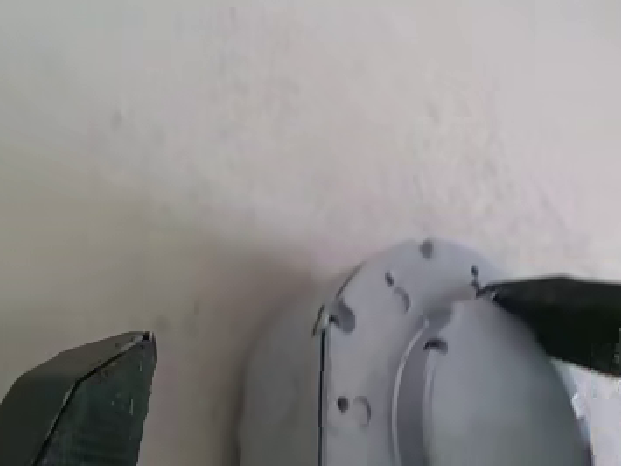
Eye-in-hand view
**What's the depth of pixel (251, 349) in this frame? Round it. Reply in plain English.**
Depth: 6 inches.

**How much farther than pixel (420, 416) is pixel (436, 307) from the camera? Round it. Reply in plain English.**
About 1 inch further away.

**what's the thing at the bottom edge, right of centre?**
It's a rounded grey housing-like part with several small holes around its face.

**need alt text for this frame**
Wrist-camera view of two dark gripper fingers around a grey, rounded part with holes on a pale surface.

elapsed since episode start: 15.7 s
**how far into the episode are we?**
15.7 s

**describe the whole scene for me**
A rounded grey part with holes around its rim sits on a plain pale surface, cut off by the bottom of the frame. Two dark gripper fingers come in from the left and right, and the right one overlaps the part in view. The image is a bit soft and blurry.

